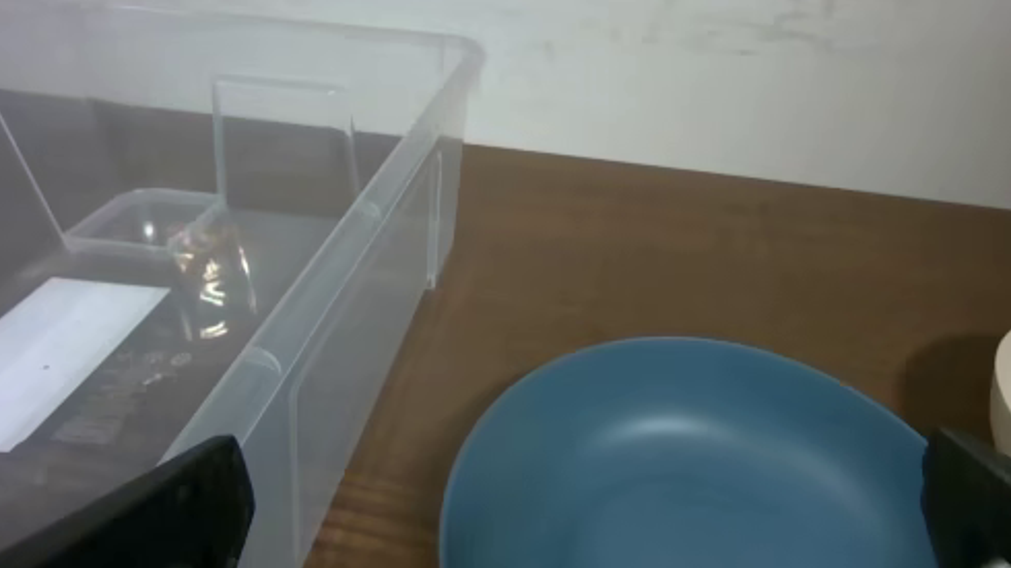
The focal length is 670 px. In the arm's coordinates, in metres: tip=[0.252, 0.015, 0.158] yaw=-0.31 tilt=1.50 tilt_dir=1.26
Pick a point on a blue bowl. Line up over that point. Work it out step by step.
Blue bowl: pixel (679, 474)
Where the gripper would land: below the image
Error right in the image: about 0.065 m
Error up in the image: about 0.151 m
Image right, in the arm's axes = (cos(yaw), sin(yaw)) = (cos(-0.31), sin(-0.31)) = (0.952, -0.305)
Image up, in the arm's axes = (-sin(yaw), cos(yaw)) = (0.305, 0.952)
Move = error right * image right + error up * image up = 0.065 * (0.952, -0.305) + 0.151 * (0.305, 0.952) = (0.108, 0.124) m
Goal = tip + move = (0.252, 0.015) + (0.108, 0.124) = (0.360, 0.139) m
Length of the move = sqrt(0.108^2 + 0.124^2) = 0.164 m
Lined up before moving (within 0.02 m)? 0.164 >= 0.02, so no
